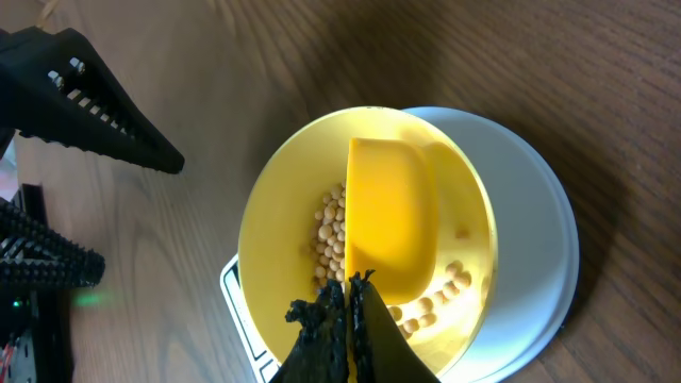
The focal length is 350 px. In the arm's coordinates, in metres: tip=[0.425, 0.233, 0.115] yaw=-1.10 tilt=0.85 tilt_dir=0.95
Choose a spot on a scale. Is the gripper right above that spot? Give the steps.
Scale: at (533, 294)
Where the gripper would land: (413, 309)
Error right in the image ≈ 0.051 m
Error up in the image ≈ 0.007 m
Image right, in the arm's axes = (cos(yaw), sin(yaw)) = (cos(-1.10), sin(-1.10)) = (0.454, -0.891)
Image up, in the arm's axes = (-sin(yaw), cos(yaw)) = (0.891, 0.454)
Move = error right × image right + error up × image up = 0.051 × (0.454, -0.891) + 0.007 × (0.891, 0.454) = (0.029, -0.042) m
Goal = tip + move = (0.425, 0.233) + (0.029, -0.042) = (0.454, 0.191) m
Length of the move = √(0.029² + (-0.042)²) = 0.051 m
Lined up (within 0.02 m)? 0.051 ≥ 0.02, so no
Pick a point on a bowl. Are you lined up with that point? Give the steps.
Bowl: at (305, 168)
Where the gripper would land: (413, 309)
Error right in the image ≈ -0.045 m
Error up in the image ≈ 0.069 m
Image right, in the arm's axes = (cos(yaw), sin(yaw)) = (cos(-1.10), sin(-1.10)) = (0.454, -0.891)
Image up, in the arm's axes = (-sin(yaw), cos(yaw)) = (0.891, 0.454)
Move = error right × image right + error up × image up = -0.045 × (0.454, -0.891) + 0.069 × (0.891, 0.454) = (0.041, 0.071) m
Goal = tip + move = (0.425, 0.233) + (0.041, 0.071) = (0.466, 0.304) m
Length of the move = √(0.041² + 0.071²) = 0.082 m
Lined up (within 0.02 m)? 0.082 ≥ 0.02, so no
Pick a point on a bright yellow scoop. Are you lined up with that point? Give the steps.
Bright yellow scoop: at (391, 198)
Where the gripper would land: (413, 309)
Error right in the image ≈ 0.011 m (measured parallel to the ground, though from here the point appears left of the landing spot)
Error up in the image ≈ 0.037 m
Image right, in the arm's axes = (cos(yaw), sin(yaw)) = (cos(-1.10), sin(-1.10)) = (0.454, -0.891)
Image up, in the arm's axes = (-sin(yaw), cos(yaw)) = (0.891, 0.454)
Move = error right × image right + error up × image up = 0.011 × (0.454, -0.891) + 0.037 × (0.891, 0.454) = (0.038, 0.007) m
Goal = tip + move = (0.425, 0.233) + (0.038, 0.007) = (0.463, 0.240) m
Length of the move = √(0.038² + 0.007²) = 0.039 m
Lined up (within 0.02 m)? 0.039 ≥ 0.02, so no
